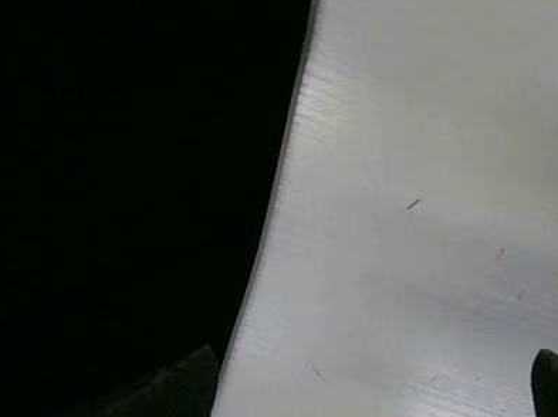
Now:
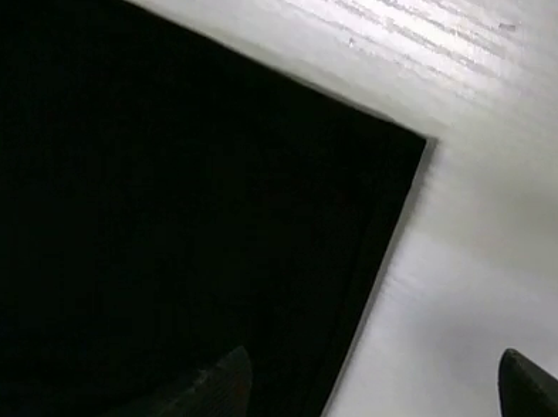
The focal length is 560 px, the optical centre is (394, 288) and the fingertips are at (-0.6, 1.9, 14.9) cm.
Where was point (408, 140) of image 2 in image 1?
[296, 4]
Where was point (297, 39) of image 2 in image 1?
out of view
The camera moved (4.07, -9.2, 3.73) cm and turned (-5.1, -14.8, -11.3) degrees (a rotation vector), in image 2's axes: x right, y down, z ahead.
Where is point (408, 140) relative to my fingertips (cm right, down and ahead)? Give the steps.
Match in image 1: (296, 4)
Lens distortion: small
Corrected for the turn = (296, 4) rotated by (5.1, 14.8, 11.3) degrees = (505, -62)
Disparity in y = -62 − 140 = -202 px
Pixels from centre = -62 − 288 = -350 px
Depth = (focal length × move down − pixels from centre × move ahead) / disparity = (560 × (-9.2) − (-350) × 3.73) / (-202) = (-5152 − (-1305.5)) / (-202) = -3846.5 / (-202) = 19.0 cm
Right of the camera = (x − centre x) × depth / focal length = (408 − 394) × 19.0 / 560 = 0.5 cm
Down from the camera = (y − centre y) × depth / focal length = (140 − 288) × 19.0 / 560 = -5.0 cm
Offset = (right, down, depth) − fingertips = (0.5, -5.0, 19.0) − (-0.6, 1.9, 14.9) = (1.1, -6.9, 4.1) cm
Between the fingers? no
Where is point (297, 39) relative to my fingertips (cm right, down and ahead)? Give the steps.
Match in image 1: out of view, so can't triangulate
Depth by eye ≈ 18.3 cm
Right of the camera = (x − centre x) × depth / focal length = (297 − 394) × 18.3 / 560 = -3.2 cm
Down from the camera = (y − centre y) × depth / focal length = (39 − 288) × 18.3 / 560 = -8.1 cm
Offset = (right, down, depth) − fingertips = (-3.2, -8.1, 18.3) − (-0.6, 1.9, 14.9) = (-2.6, -10.0, 3.4) cm
Between the fingers? no
